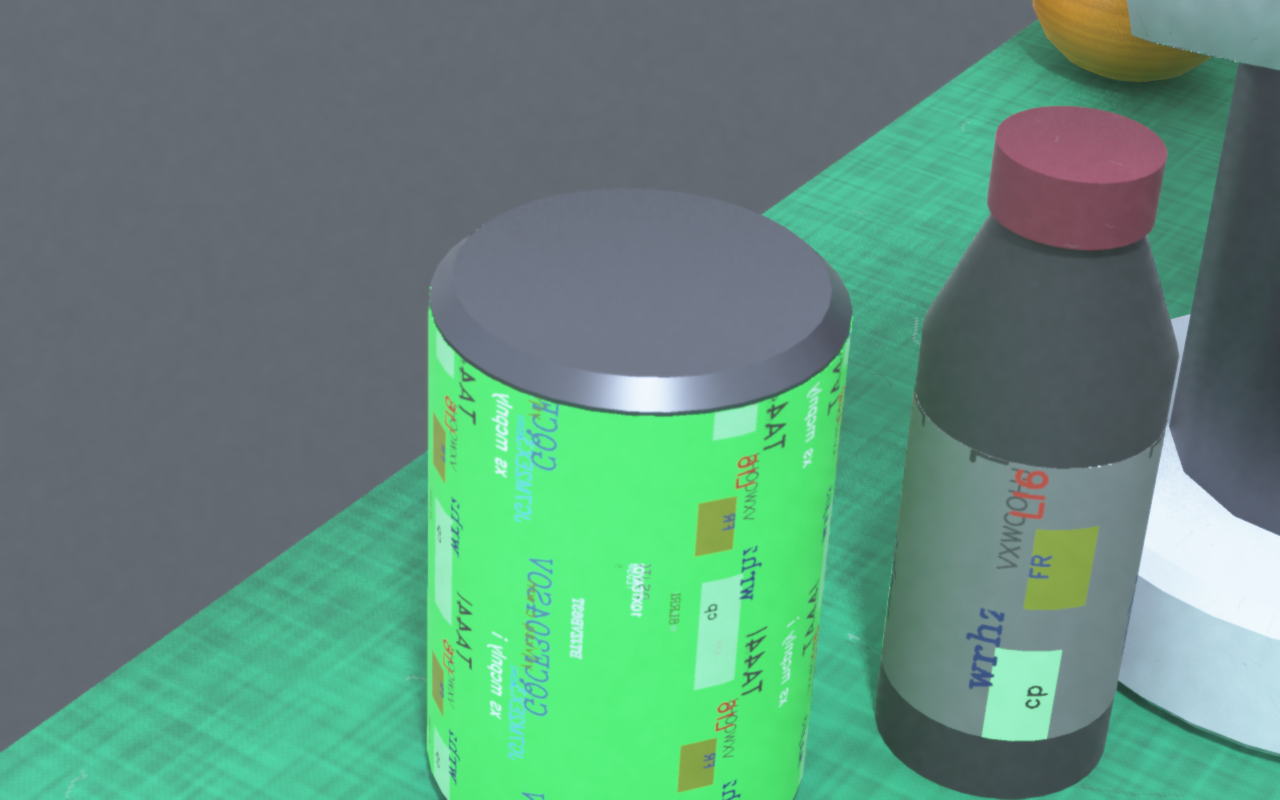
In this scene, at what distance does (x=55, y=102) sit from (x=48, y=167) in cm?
14.2

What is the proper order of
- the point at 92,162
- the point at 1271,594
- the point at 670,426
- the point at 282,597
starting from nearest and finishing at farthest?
1. the point at 670,426
2. the point at 1271,594
3. the point at 282,597
4. the point at 92,162

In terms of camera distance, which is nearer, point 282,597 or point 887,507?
point 282,597

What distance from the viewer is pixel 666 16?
280.5 centimetres

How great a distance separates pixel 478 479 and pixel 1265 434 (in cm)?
17.0

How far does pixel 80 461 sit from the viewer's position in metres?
2.021

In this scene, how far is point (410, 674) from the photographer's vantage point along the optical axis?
52.0 centimetres

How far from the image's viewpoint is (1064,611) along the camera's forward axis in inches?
18.59

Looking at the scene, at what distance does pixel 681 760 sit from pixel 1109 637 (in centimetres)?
8.9

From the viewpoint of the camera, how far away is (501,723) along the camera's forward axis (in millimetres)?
456

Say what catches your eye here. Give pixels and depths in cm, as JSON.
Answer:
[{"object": "bottle", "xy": [1031, 465], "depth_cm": 45.4}]

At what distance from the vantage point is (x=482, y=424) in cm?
42.6

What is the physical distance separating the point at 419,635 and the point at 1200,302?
0.579 feet

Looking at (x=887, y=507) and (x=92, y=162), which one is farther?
(x=92, y=162)

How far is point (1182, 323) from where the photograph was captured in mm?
586

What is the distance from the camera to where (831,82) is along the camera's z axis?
2.682 meters

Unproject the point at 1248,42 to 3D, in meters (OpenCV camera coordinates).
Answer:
(0.113, -0.066, 0.470)

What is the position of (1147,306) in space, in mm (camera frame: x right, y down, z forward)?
(90, -17, 450)
